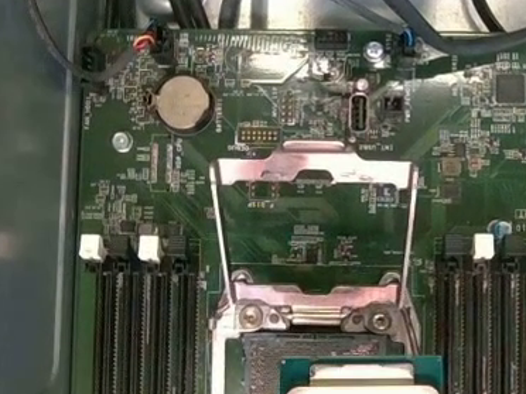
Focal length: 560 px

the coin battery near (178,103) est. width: 0.023 metres
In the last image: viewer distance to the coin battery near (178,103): 0.206 metres
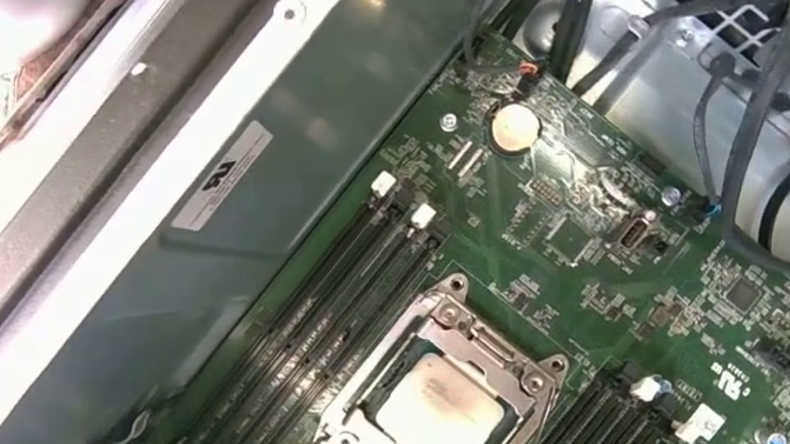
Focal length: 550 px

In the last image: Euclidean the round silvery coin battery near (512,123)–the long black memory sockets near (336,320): 0.112 metres
